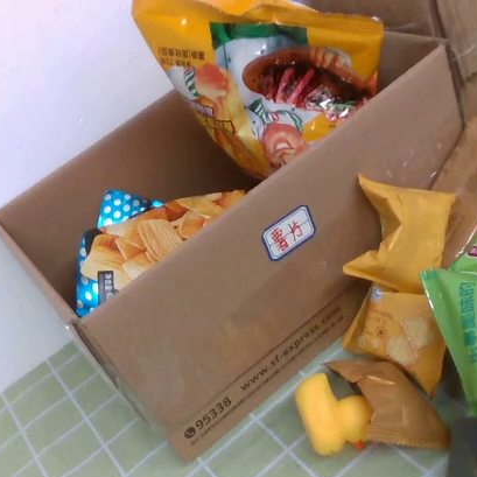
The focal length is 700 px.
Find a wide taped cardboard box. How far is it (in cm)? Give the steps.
Location: (201, 338)
Opposite edges: (83, 343), (449, 71)
Apparent size = √((449 − 83)² + (343 − 71)²) = 456 px
Physical size ≈ 29.8 cm
Distance from the camera = focal length × physical size ÷ apparent size = 700 × 29.8 ÷ 456 = 45.7 cm
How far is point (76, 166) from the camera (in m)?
0.57
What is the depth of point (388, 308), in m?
0.46
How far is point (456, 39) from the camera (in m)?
0.50
